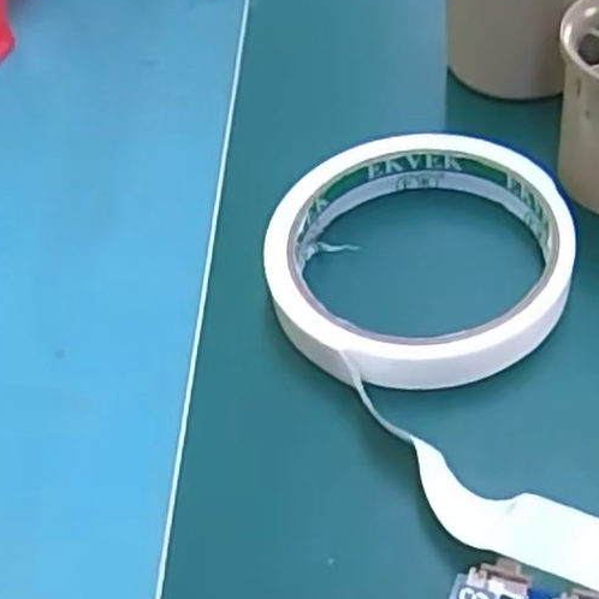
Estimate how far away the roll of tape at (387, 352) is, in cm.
27.0
